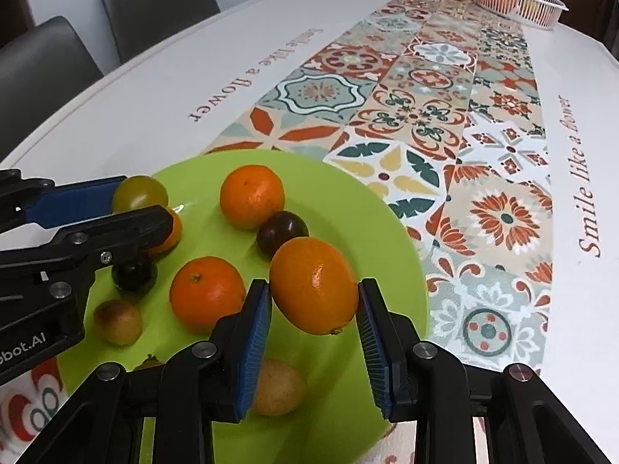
To crop the orange @ 313,284 out of the photo while keeping the tomato @ 139,193, which edge should you trim from: bottom or top?
bottom

Trimming the picture strip by strip from its bottom, does the tomato @ 139,193 survive longer than the orange @ 313,284?
yes

If the tomato @ 139,193 and the orange @ 313,284 swapped places, which one would move rightward in the picture, the orange @ 313,284 or the tomato @ 139,193?
the tomato

Suppose a robot must pull the tomato @ 139,193, not push it, so it ends up further off-centre in the image. Which side of the tomato @ 139,193 should the gripper hold, left or right?
left

